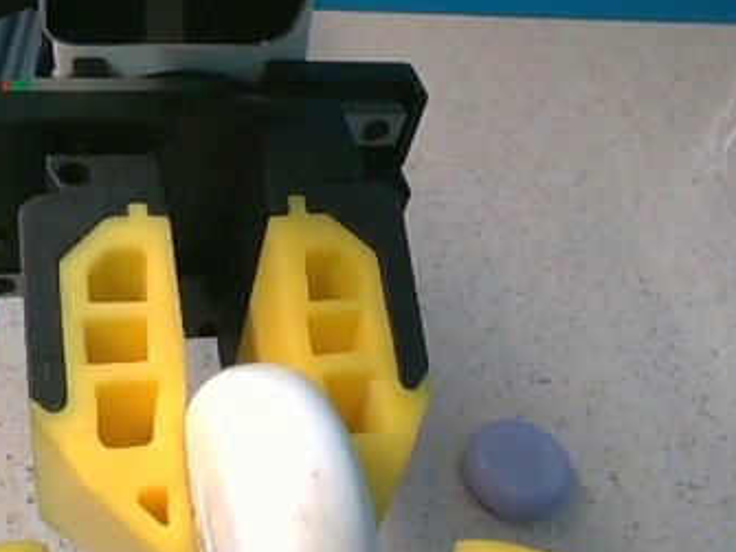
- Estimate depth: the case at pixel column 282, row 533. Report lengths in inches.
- Around 4.4in.
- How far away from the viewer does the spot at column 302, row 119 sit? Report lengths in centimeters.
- 16.8cm.
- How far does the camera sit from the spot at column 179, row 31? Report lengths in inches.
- Estimated at 5.5in.
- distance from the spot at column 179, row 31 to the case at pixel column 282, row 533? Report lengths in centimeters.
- Around 8.2cm, point to point.
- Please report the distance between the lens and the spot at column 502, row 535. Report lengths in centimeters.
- It's about 40.8cm away.
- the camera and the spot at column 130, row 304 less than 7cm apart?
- no
